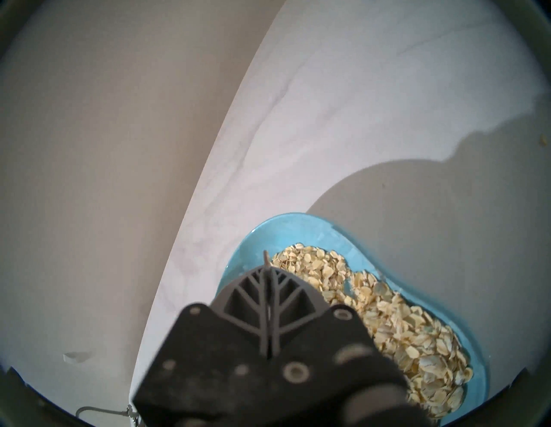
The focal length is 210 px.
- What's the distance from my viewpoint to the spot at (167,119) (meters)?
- ~0.710 meters
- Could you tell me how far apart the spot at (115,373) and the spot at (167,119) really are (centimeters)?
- ~153.5 centimeters
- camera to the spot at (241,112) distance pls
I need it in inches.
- ~20.8 inches
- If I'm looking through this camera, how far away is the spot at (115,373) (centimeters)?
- ~104.7 centimeters
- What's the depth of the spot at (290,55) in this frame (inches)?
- ~15.1 inches
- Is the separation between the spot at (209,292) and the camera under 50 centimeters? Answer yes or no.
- Yes
